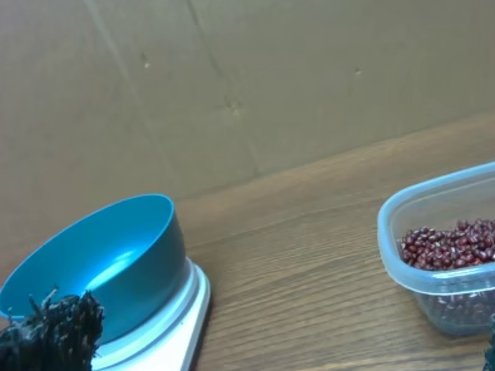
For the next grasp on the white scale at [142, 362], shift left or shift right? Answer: Left
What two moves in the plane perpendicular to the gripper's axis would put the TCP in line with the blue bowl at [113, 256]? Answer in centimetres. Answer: 21.2 centimetres left, 20.6 centimetres down
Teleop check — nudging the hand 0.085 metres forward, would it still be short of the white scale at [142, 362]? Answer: Yes
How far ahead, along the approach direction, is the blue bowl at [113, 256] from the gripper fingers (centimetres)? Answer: 29.8 centimetres
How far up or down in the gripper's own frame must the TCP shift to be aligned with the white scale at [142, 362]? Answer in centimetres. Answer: 21.8 centimetres down
